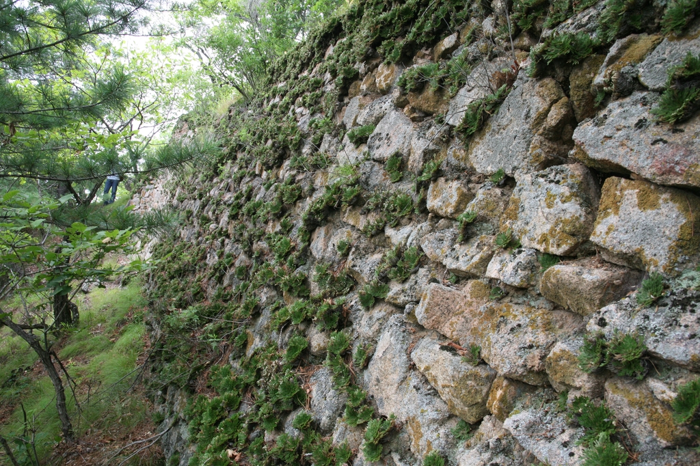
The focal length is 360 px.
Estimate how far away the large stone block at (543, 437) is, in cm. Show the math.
Opposite edges: (519, 411), (580, 464)
Real size ≈ 36.3 cm
Apparent size = √((580 − 519)² + (464 − 411)²) = 81 px
Distance = focal length × real size ÷ apparent size = 360 × 36.3 ÷ 81 = 161.3 cm
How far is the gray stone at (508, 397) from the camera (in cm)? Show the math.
Opposite edges: (500, 420), (535, 386)
Real size ≈ 25.1 cm
Apparent size = √((535 − 500)² + (420 − 386)²) = 49 px
Distance = focal length × real size ÷ apparent size = 360 × 25.1 ÷ 49 = 184.4 cm
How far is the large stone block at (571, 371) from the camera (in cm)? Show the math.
Opposite edges: (547, 373), (608, 373)
Real size ≈ 28.2 cm
Apparent size = 608 − 547 = 61 px
Distance = focal length × real size ÷ apparent size = 360 × 28.2 ÷ 61 = 166.4 cm
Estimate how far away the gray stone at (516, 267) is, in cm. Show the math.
Opposite edges: (486, 268), (540, 267)
Real size ≈ 30.5 cm
Apparent size = √((540 − 486)² + (268 − 267)²) = 54 px
Distance = focal length × real size ÷ apparent size = 360 × 30.5 ÷ 54 = 203.3 cm
